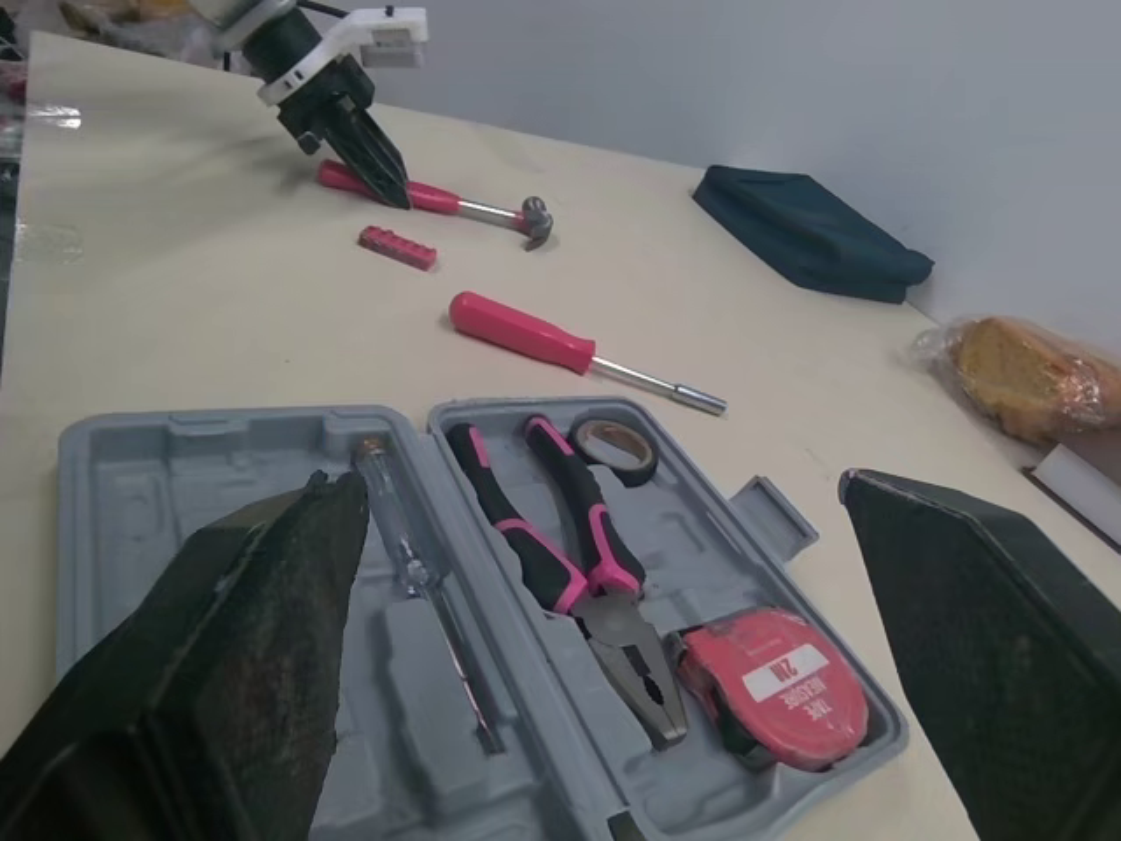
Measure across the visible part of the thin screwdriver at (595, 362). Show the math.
Real span ~ 17.1 cm
Edge pixels: (451, 306), (722, 412)
Apparent span = sqrt((722 - 451)**2 + (412 - 306)**2) = 291 px
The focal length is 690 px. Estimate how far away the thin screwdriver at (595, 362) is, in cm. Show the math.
Distance from the camera = focal length * real span / apparent span = 690 * 17.1 / 291 = 40.5 cm
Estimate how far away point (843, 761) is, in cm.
22.1
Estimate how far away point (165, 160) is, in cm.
43.7
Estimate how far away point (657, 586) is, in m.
0.267
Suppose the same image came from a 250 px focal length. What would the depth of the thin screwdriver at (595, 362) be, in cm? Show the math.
Distance from the camera = focal length * real span / apparent span = 250 * 17.1 / 291 = 14.7 cm
